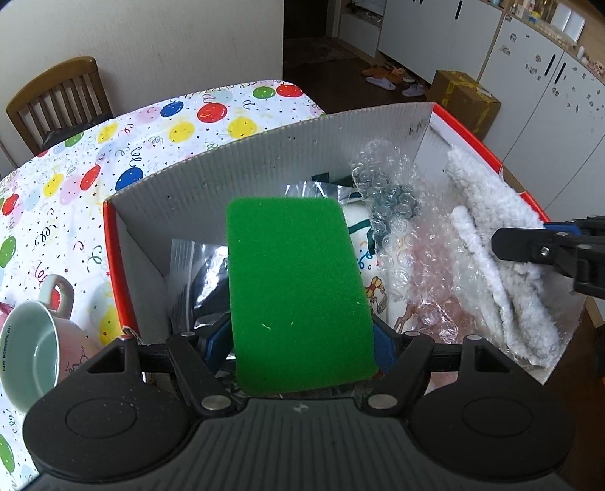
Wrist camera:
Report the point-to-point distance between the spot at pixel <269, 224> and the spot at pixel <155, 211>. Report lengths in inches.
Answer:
3.3 inches
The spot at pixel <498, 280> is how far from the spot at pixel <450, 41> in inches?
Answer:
76.8 inches
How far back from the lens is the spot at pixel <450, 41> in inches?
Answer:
48.8 inches
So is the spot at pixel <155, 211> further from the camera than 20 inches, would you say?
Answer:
no
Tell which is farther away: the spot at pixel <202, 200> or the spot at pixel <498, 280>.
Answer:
the spot at pixel <202, 200>
